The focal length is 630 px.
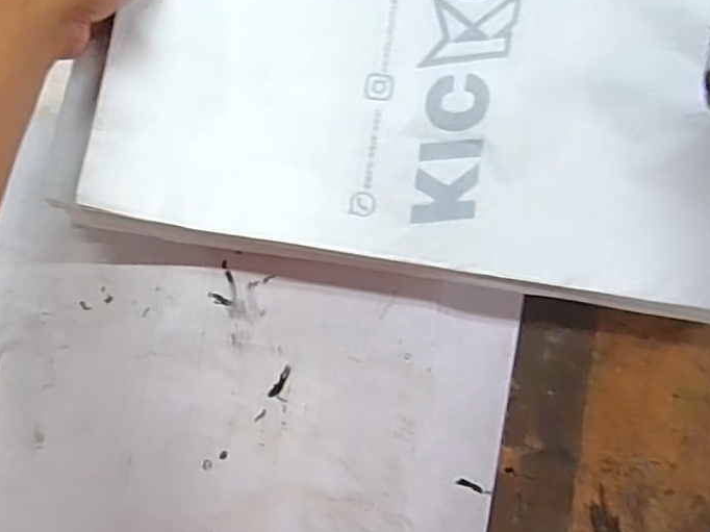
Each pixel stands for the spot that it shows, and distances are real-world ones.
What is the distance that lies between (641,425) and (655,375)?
0.04 meters

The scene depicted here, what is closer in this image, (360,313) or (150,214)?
(150,214)

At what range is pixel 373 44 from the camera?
1.558ft

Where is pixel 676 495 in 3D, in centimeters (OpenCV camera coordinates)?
(24.6, 17.8, 53.6)

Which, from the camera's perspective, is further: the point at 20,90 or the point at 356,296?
the point at 356,296

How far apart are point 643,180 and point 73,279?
444 millimetres

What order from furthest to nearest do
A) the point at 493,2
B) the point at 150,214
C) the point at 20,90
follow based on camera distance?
the point at 493,2
the point at 150,214
the point at 20,90

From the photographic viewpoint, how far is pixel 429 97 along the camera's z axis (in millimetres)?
470

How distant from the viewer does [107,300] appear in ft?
1.63

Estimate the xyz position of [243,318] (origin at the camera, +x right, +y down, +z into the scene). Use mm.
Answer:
(-93, 41, 505)

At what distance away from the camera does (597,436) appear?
0.53m

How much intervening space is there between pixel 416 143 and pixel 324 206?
0.08 m

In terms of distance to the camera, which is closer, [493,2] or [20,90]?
[20,90]

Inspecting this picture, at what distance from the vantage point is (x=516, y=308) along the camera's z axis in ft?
1.73

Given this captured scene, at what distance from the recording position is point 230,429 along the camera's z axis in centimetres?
50.2

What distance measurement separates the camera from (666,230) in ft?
1.62

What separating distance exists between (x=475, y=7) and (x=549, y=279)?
0.678 feet

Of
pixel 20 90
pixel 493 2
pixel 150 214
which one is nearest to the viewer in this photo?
pixel 20 90

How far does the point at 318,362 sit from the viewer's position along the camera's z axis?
509mm

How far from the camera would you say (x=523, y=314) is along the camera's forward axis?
529 millimetres

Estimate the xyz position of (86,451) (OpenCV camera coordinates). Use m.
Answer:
(-0.219, 0.150, 0.495)

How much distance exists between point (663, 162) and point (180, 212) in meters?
0.35

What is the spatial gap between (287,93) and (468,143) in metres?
0.14
